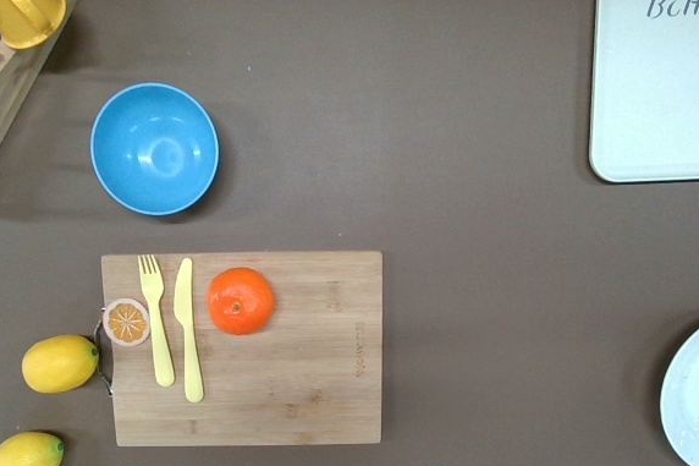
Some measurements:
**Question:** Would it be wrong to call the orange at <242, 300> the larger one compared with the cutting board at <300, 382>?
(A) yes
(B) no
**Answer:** A

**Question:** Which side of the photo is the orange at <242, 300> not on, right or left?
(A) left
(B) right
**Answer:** B

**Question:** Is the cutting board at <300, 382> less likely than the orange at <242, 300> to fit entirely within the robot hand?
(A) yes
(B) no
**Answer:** A

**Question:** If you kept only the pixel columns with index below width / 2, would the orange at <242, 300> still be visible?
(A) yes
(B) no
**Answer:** A

